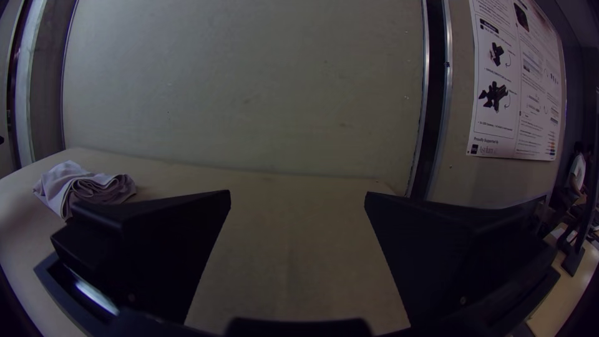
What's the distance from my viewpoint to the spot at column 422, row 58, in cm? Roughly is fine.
52 cm

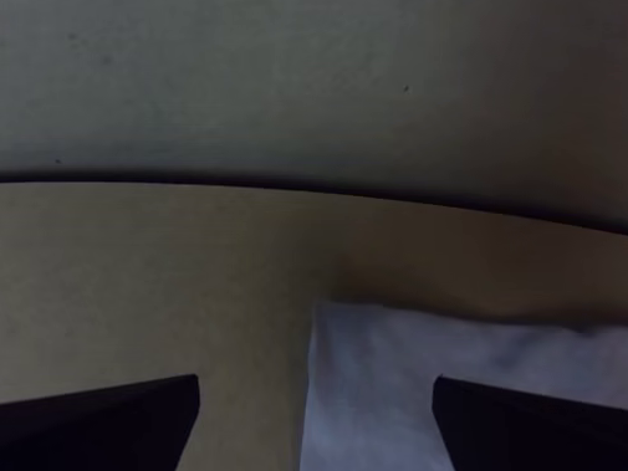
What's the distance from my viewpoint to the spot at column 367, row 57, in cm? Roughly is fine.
16 cm

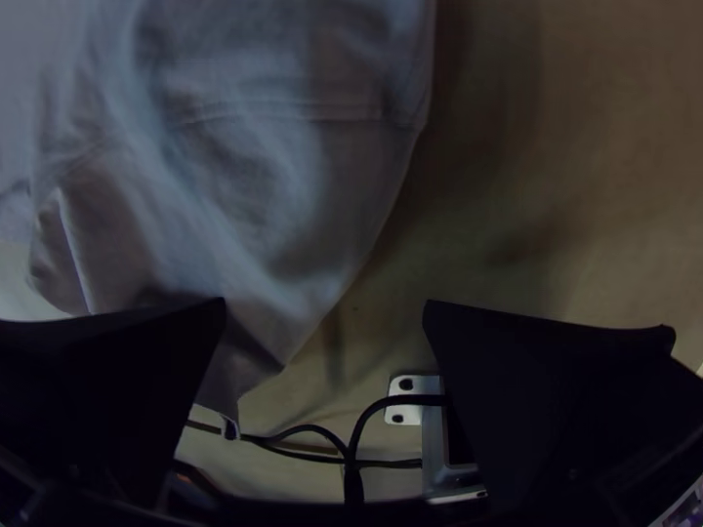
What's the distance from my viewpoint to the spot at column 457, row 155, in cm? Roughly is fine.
10 cm

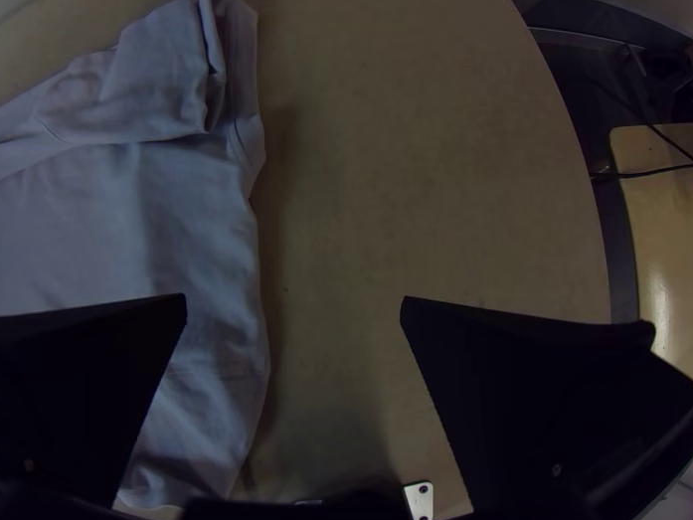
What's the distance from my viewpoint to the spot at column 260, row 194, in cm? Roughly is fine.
24 cm

